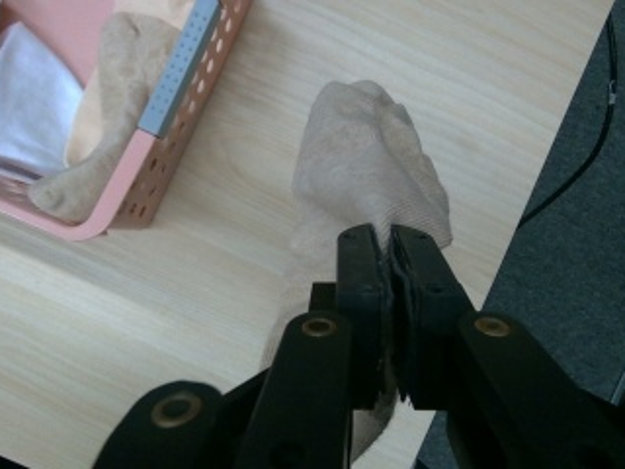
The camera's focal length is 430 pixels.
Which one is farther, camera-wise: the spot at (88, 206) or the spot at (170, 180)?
spot at (170, 180)
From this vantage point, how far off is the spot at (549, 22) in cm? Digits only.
29.7
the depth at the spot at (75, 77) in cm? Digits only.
30.7
